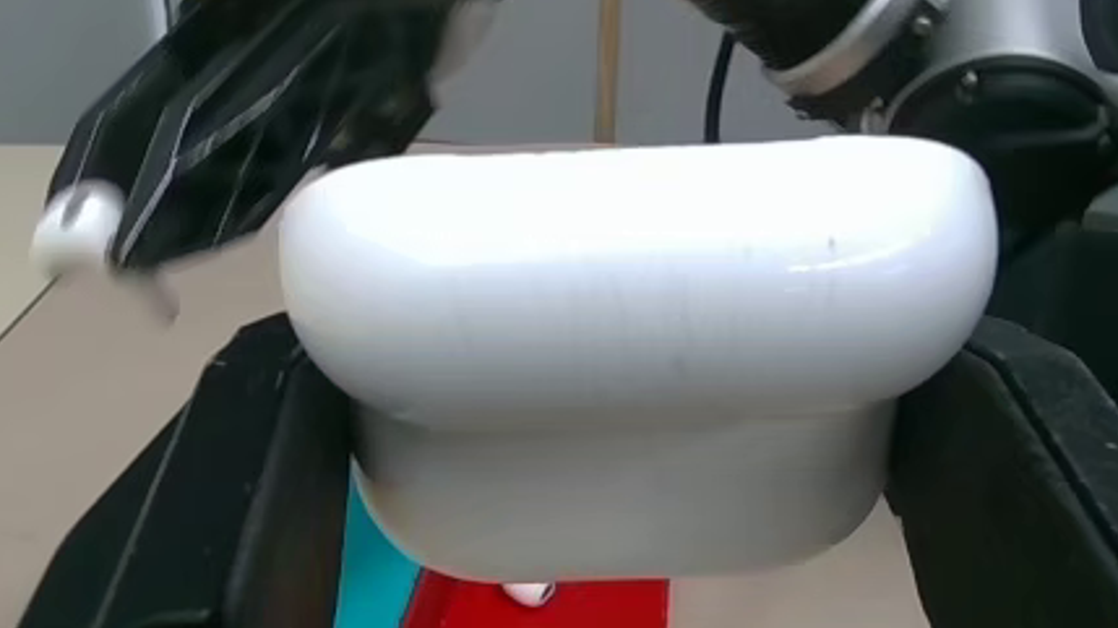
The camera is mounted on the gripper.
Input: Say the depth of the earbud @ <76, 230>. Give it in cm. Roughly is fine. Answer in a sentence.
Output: It's about 15 centimeters away.
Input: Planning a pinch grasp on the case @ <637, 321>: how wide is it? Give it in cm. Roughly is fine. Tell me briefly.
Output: About 5 centimeters across.
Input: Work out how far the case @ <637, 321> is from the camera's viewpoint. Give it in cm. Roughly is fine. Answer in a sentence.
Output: I'd say 7 centimeters.
